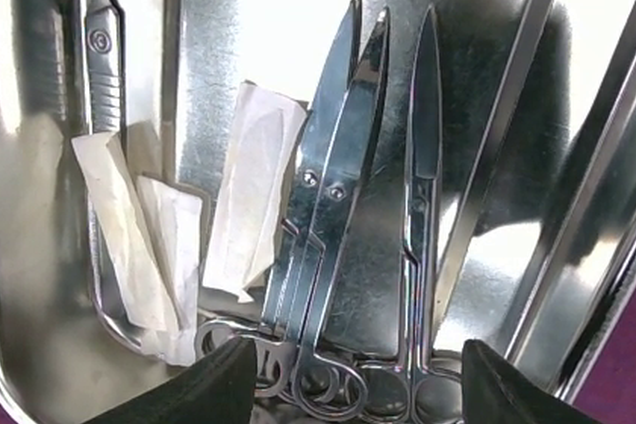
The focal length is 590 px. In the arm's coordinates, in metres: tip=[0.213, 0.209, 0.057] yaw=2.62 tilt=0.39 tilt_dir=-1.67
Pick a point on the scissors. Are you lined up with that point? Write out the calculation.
Scissors: at (341, 191)
Spot straight below the gripper: (382, 277)
Gap right in the picture ≈ -0.012 m
Gap up in the picture ≈ 0.029 m
Picture right, in the arm's axes = (cos(yaw), sin(yaw)) = (cos(2.62), sin(2.62)) = (-0.867, 0.498)
Picture up, in the arm's axes = (-sin(yaw), cos(yaw)) = (-0.498, -0.867)
Move = gap right × picture right + gap up × picture up = -0.012 × (-0.867, 0.498) + 0.029 × (-0.498, -0.867) = (-0.004, -0.031) m
Target = tip + move = (0.213, 0.209) + (-0.004, -0.031) = (0.209, 0.178) m
Distance to move = √((-0.004)² + (-0.031)²) = 0.031 m
Lined up (within 0.02 m)? 0.031 ≥ 0.02, so no
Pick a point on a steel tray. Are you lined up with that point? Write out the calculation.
Steel tray: at (629, 115)
Spot straight below the gripper: (382, 277)
Gap right in the picture ≈ 0.062 m
Gap up in the picture ≈ 0.054 m
Picture right, in the arm's axes = (cos(yaw), sin(yaw)) = (cos(2.62), sin(2.62)) = (-0.867, 0.498)
Picture up, in the arm's axes = (-sin(yaw), cos(yaw)) = (-0.498, -0.867)
Move = gap right × picture right + gap up × picture up = 0.062 × (-0.867, 0.498) + 0.054 × (-0.498, -0.867) = (-0.081, -0.016) m
Target = tip + move = (0.213, 0.209) + (-0.081, -0.016) = (0.132, 0.193) m
Distance to move = √((-0.081)² + (-0.016)²) = 0.083 m
Lined up (within 0.02 m)? 0.083 ≥ 0.02, so no
